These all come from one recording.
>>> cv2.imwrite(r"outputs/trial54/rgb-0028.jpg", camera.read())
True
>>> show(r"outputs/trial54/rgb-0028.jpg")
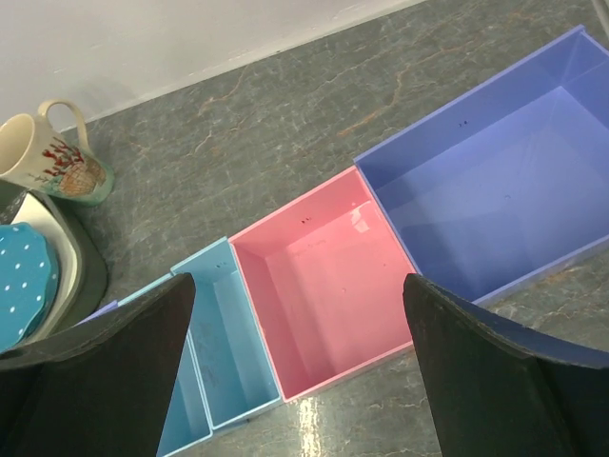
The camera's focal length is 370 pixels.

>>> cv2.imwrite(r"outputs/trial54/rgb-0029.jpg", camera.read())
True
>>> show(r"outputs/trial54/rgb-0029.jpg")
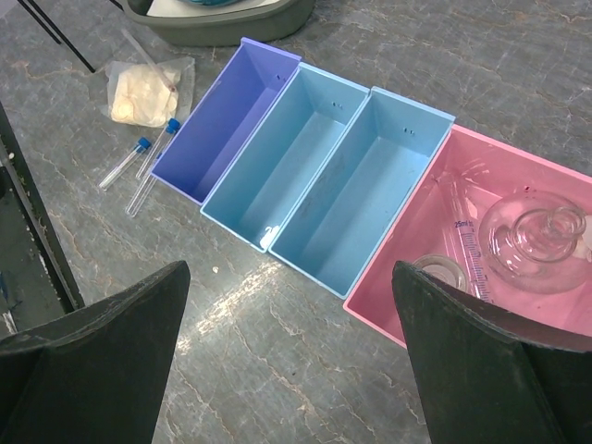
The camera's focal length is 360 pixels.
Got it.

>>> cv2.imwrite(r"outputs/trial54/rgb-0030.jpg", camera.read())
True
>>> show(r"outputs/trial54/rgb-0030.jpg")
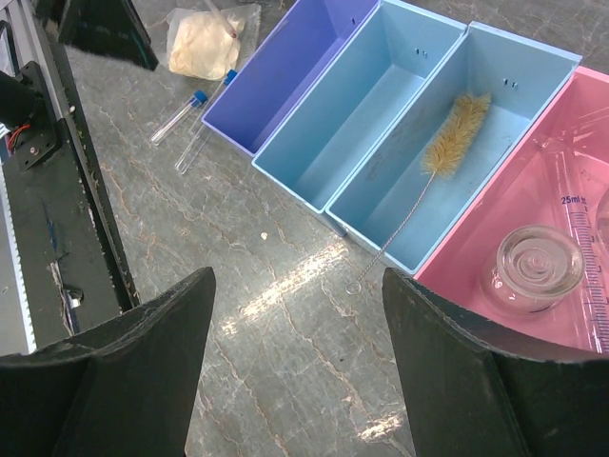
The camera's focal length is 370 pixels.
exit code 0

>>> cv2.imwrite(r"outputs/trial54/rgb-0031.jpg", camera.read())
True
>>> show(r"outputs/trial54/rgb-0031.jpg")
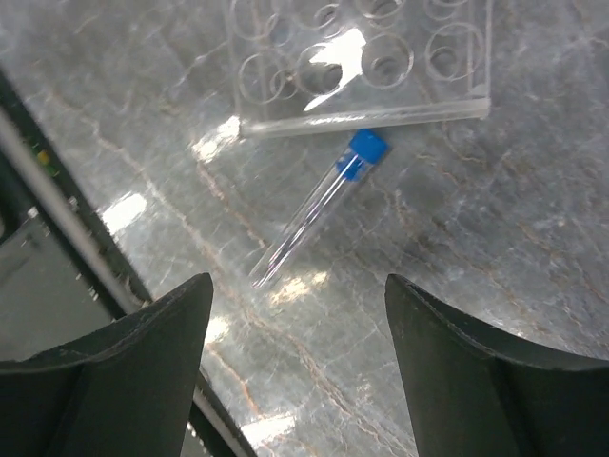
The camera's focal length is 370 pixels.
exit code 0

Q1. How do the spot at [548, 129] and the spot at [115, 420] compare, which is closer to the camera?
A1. The spot at [115, 420].

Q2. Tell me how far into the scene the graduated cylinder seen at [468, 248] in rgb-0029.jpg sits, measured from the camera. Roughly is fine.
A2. 30 cm.

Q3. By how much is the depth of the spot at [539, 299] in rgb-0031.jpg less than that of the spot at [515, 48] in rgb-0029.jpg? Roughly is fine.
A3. 22 cm.

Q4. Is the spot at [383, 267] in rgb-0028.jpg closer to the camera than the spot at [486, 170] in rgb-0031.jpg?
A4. No.

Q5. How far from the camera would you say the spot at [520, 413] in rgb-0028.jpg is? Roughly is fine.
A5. 7 cm.

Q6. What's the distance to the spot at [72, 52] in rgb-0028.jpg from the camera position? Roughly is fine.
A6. 55 cm.

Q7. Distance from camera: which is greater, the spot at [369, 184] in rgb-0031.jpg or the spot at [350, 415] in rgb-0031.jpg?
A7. The spot at [350, 415] in rgb-0031.jpg.

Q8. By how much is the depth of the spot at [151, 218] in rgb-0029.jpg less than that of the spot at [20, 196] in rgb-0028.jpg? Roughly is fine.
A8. 24 cm.

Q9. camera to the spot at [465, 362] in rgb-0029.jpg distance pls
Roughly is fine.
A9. 9 cm.

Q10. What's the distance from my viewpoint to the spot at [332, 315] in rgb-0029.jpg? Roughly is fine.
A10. 34 cm.

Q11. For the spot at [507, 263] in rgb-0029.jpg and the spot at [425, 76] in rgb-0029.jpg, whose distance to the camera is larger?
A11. The spot at [425, 76] in rgb-0029.jpg.

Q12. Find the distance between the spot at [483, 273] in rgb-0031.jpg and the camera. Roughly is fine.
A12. 15 cm.

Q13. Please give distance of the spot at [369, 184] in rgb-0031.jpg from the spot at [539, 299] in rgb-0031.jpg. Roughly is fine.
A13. 8 cm.

